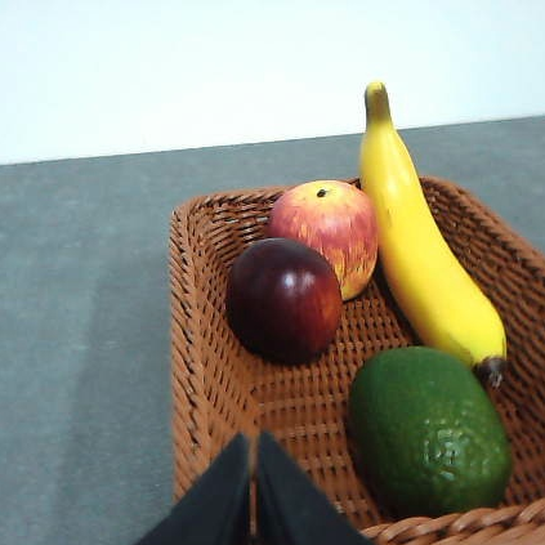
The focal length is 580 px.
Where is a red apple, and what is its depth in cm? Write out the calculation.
Pixel: (327, 229)
Opposite edges: (290, 189), (374, 264)
Span in the image = sqrt((374 - 290)^2 + (264 - 189)^2) = 113 px
Actual span: about 6.9 cm
Depth = focal length * actual span / span in the image = 580 * 6.9 / 113 = 35.4 cm
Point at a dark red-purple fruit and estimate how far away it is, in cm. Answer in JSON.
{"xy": [282, 298], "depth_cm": 29.7}
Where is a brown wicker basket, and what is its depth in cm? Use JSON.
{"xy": [206, 388], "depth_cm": 23.8}
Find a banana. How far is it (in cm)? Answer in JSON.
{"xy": [419, 251], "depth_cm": 34.1}
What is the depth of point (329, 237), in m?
0.34
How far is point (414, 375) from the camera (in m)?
0.24
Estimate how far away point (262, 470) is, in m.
0.10
